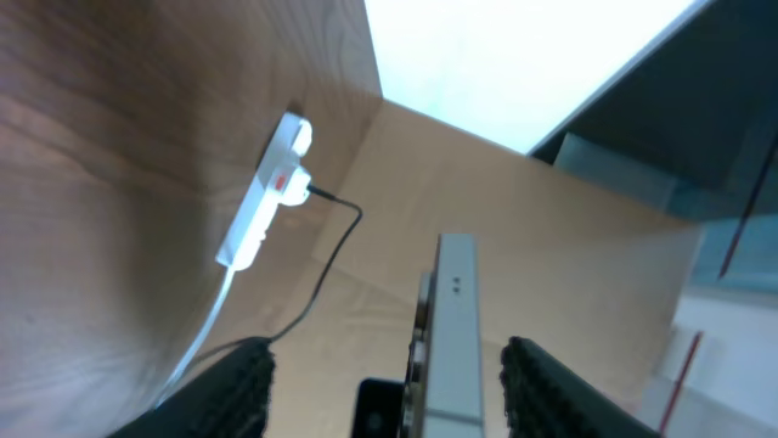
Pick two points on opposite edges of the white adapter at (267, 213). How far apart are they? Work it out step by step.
Actual span ~ 20.6 cm
Edge pixels: (241, 269), (309, 124)
Apparent span = sqrt((309 - 241)**2 + (269 - 124)**2) = 160 px
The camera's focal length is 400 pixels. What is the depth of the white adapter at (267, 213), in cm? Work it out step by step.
Distance = focal length * actual span / apparent span = 400 * 20.6 / 160 = 51.5 cm
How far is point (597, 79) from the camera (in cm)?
51.7
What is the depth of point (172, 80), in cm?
29.5
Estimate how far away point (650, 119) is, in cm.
70.2
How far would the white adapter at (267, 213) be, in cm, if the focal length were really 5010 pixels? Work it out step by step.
Distance = focal length * actual span / apparent span = 5010 * 20.6 / 160 = 645.0 cm
